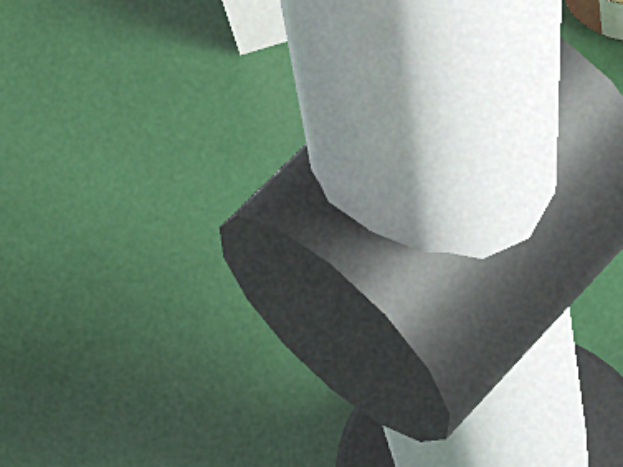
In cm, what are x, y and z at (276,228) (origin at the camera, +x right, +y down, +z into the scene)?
(-1.0, -0.1, 50.0)

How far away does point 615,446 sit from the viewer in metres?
0.665

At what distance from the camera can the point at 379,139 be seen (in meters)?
0.451

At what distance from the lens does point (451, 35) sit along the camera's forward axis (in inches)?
16.19

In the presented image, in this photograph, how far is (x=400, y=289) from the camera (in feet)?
1.606

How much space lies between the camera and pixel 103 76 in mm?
881

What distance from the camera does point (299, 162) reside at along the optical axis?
52.2cm

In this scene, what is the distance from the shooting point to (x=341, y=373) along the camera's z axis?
55.4 cm

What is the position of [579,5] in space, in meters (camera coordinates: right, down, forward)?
(0.127, -0.108, 0.825)

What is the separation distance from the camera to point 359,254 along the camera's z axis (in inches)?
19.32

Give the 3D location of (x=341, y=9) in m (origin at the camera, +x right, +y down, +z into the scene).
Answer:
(0.007, -0.053, 0.408)

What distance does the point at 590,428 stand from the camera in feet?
2.204
